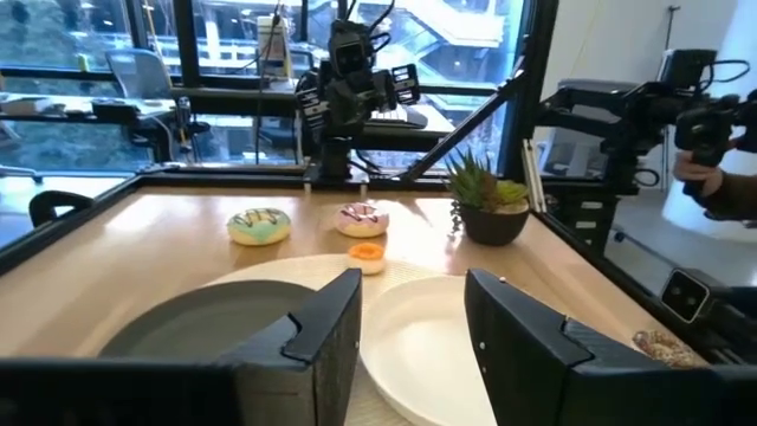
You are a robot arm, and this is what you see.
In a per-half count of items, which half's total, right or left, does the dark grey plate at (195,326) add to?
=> left
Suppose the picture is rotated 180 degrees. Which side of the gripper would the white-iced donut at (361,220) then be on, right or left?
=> right
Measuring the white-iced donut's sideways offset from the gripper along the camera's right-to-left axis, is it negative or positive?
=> positive
